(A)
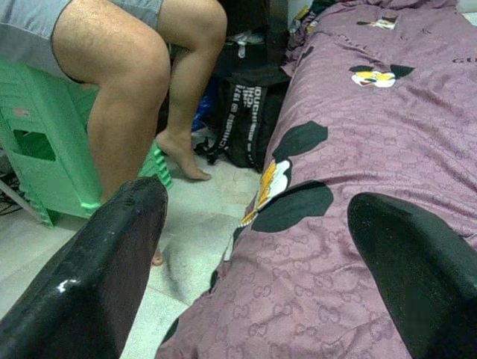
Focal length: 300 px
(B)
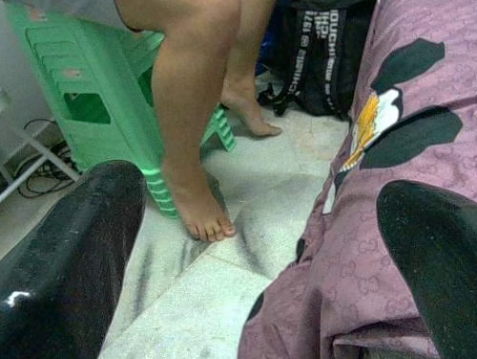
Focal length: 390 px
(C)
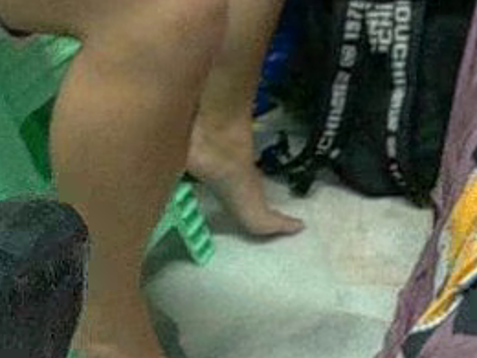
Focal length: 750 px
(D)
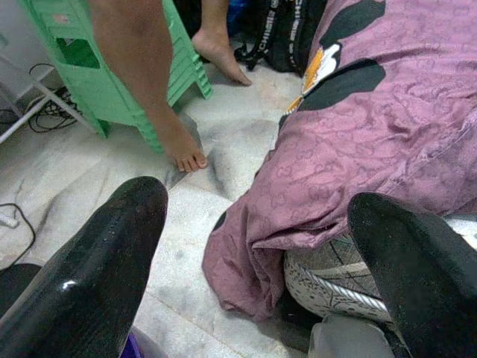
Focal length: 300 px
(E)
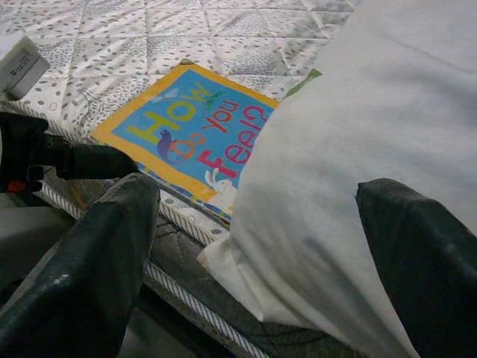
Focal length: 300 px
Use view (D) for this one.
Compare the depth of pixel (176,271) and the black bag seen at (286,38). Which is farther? black bag seen at (286,38)
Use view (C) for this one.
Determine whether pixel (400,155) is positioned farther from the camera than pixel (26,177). Yes
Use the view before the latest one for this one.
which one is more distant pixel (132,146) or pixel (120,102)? pixel (132,146)
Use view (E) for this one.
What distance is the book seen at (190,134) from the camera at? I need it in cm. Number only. 32.5
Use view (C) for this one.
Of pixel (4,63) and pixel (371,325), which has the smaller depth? pixel (4,63)
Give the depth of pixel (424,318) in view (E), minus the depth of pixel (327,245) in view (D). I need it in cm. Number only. -17.0
